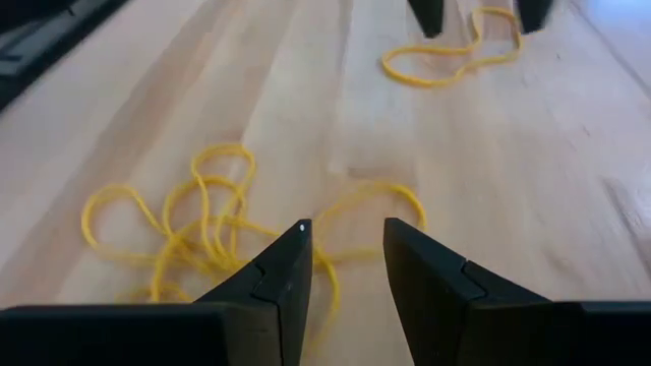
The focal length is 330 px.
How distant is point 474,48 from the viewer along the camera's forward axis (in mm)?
235

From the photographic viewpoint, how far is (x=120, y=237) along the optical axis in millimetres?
138

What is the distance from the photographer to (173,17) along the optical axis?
0.260 meters

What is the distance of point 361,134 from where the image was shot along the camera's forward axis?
0.178 meters

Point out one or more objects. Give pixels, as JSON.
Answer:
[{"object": "single yellow band", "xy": [448, 56]}]

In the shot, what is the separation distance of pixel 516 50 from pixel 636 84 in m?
0.073

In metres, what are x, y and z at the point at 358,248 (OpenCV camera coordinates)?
(0.014, 0.027, 0.136)

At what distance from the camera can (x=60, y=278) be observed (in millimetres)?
127

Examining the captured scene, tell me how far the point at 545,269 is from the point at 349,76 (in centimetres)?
14.8

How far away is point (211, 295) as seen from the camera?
0.062m

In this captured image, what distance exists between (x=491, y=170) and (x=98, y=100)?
221 millimetres

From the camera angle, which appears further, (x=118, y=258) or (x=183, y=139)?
(x=183, y=139)

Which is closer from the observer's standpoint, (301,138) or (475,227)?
(475,227)

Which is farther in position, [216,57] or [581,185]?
[216,57]

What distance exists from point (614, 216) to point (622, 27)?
7.80 inches

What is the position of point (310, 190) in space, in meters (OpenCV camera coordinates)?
(-0.006, 0.004, 0.154)

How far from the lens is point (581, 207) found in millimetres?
149

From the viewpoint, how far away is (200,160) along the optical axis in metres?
0.165
